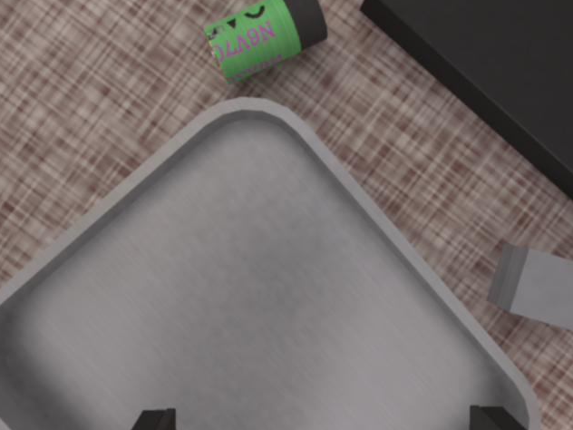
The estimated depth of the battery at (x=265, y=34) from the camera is 274 millimeters.
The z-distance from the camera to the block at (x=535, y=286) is 285 millimeters.
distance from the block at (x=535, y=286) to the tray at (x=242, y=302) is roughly 163 millimeters
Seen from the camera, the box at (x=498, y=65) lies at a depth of 280 millimeters.
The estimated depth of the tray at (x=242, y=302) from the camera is 308 millimeters.
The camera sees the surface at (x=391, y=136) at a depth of 310 millimeters.
